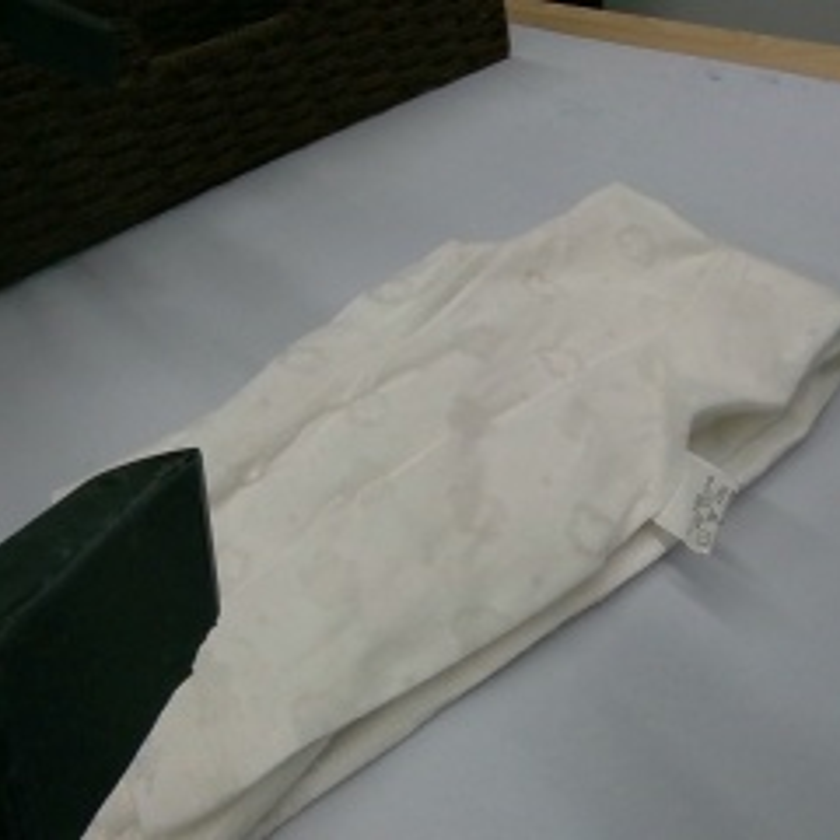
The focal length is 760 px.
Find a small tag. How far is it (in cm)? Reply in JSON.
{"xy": [694, 512], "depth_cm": 19.2}
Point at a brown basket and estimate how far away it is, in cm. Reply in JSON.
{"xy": [260, 75], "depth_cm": 41.7}
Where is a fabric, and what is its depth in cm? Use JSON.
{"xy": [453, 456], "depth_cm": 21.9}
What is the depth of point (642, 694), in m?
0.178
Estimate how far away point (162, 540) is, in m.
0.080
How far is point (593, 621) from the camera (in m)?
0.195
